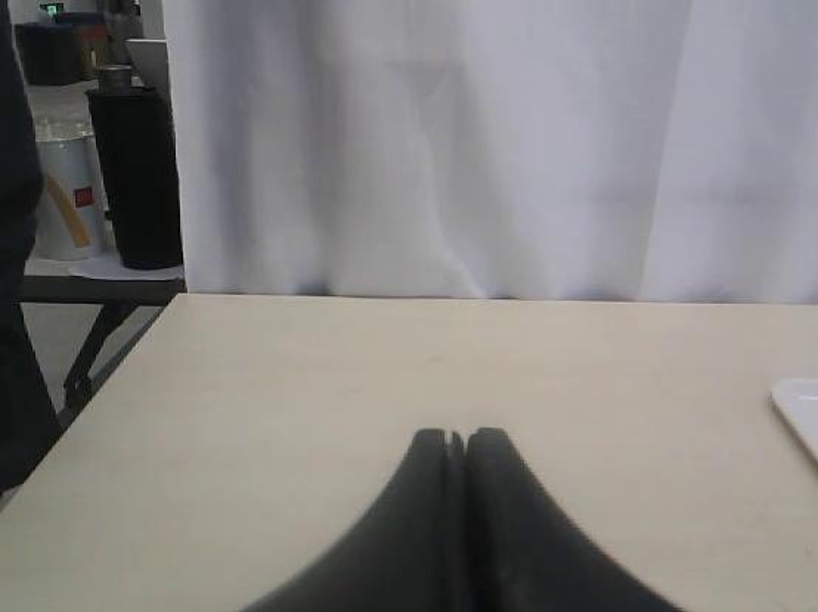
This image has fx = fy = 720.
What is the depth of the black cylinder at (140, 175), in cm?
77.6
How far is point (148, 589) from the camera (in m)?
0.369
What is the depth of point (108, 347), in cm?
86.5
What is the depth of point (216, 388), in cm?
53.9
